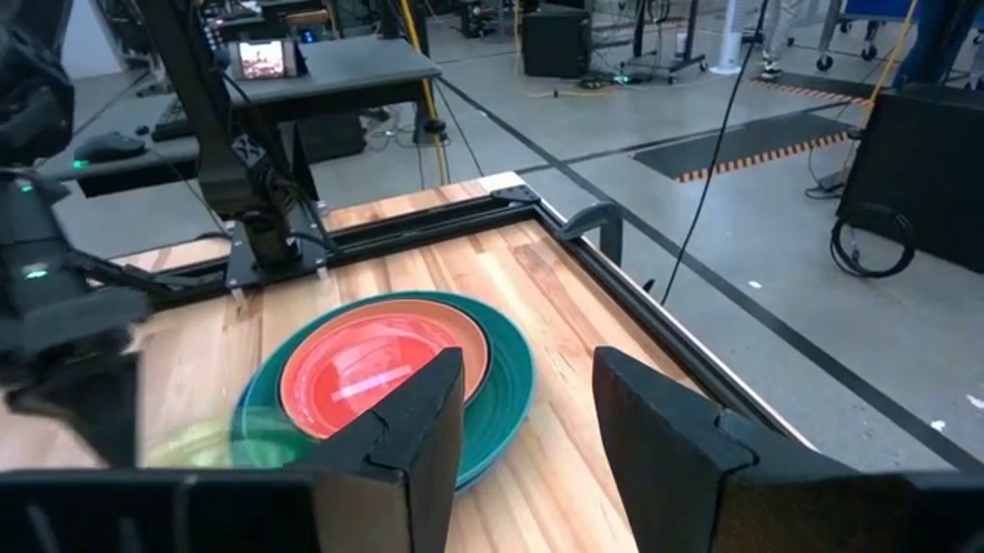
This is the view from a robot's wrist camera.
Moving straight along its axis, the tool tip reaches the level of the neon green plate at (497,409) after 24.6 centimetres.
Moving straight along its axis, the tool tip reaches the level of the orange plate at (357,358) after 32.4 centimetres.
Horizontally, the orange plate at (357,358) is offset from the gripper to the left.
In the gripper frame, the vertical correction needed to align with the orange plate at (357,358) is 18.5 centimetres down.
